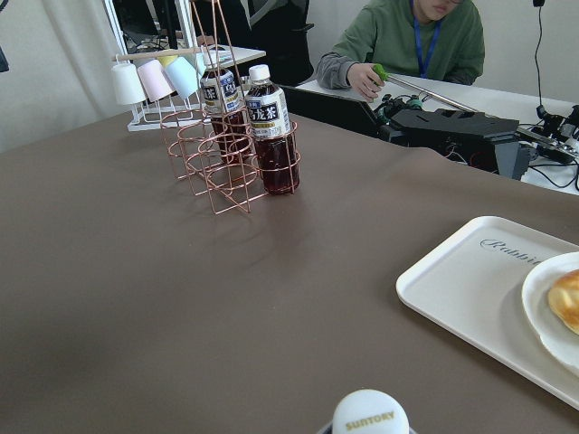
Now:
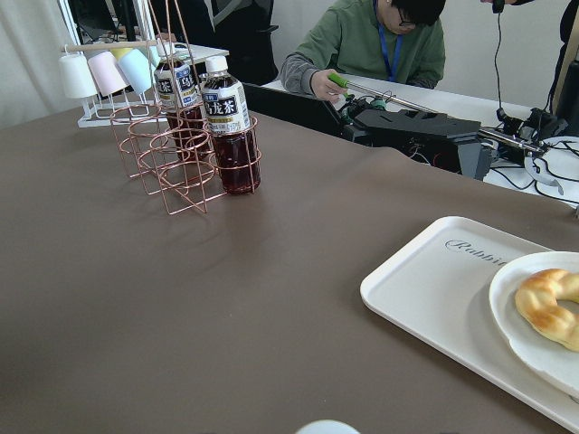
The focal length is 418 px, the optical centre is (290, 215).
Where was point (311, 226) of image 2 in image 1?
[349, 225]
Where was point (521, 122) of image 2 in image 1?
[563, 119]
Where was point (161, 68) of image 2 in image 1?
[206, 76]
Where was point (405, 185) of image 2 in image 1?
[441, 185]
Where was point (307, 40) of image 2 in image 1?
[342, 40]
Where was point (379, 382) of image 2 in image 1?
[414, 371]
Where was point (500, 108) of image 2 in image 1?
[540, 106]
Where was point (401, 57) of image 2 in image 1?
[437, 55]
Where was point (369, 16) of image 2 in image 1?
[404, 13]
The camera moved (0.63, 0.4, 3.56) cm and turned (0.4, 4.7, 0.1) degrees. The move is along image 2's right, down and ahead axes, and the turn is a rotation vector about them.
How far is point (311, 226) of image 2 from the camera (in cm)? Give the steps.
Same point in image 1: (349, 225)
Lens distortion: small
Corrected for the turn = (349, 225) rotated by (-0.4, -4.7, -0.1) degrees = (314, 228)
Disparity in x = 314 - 311 = 3 px, too small to triangulate
Depth ≈ 60.6 cm
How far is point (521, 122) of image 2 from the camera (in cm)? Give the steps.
Same point in image 1: (563, 119)
Lens distortion: small
Corrected for the turn = (563, 119) rotated by (-0.4, -4.7, -0.1) degrees = (516, 126)
Disparity in x = 516 - 521 = -5 px, too small to triangulate
Depth ≈ 94.2 cm
